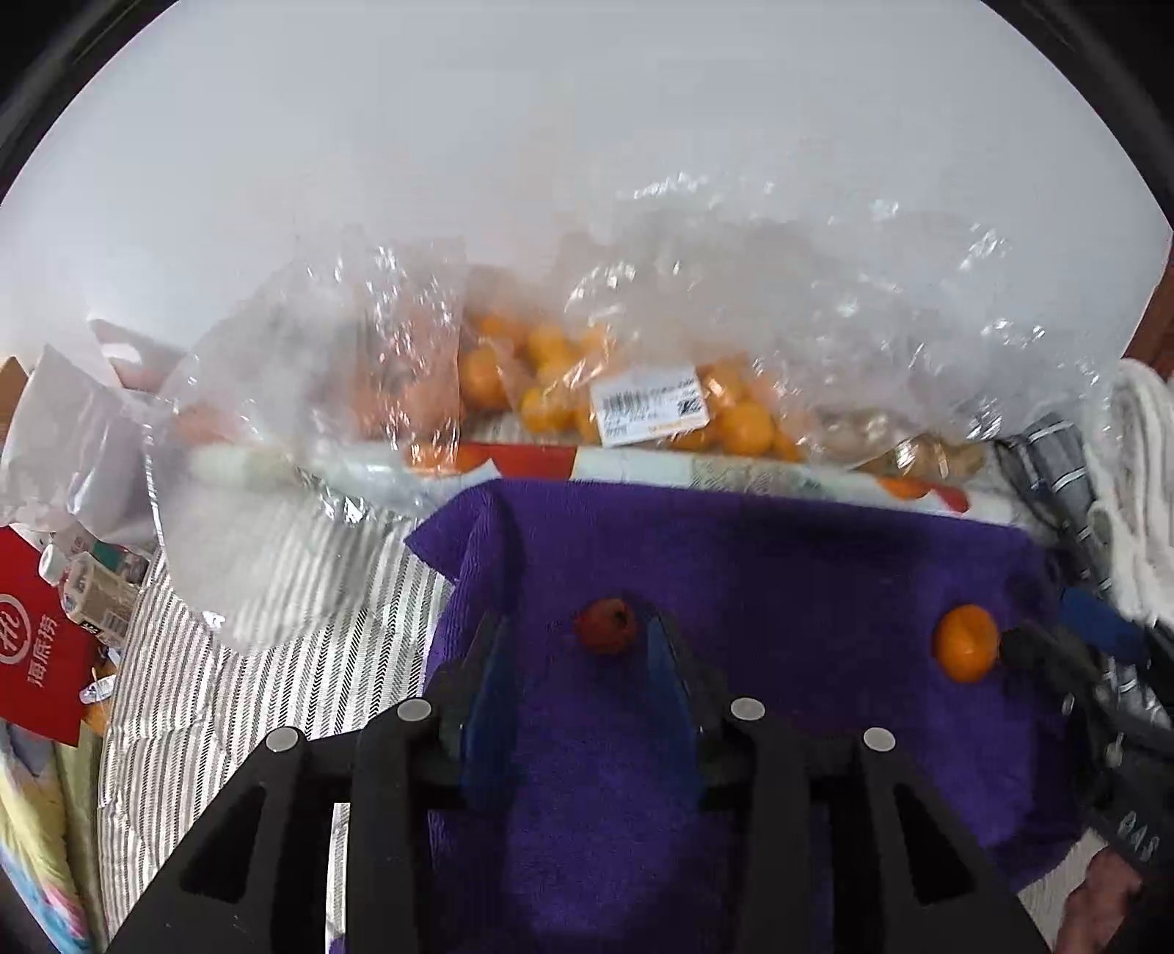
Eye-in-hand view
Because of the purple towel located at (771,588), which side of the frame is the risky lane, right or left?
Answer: right
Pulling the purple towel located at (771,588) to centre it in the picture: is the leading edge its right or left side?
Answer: left
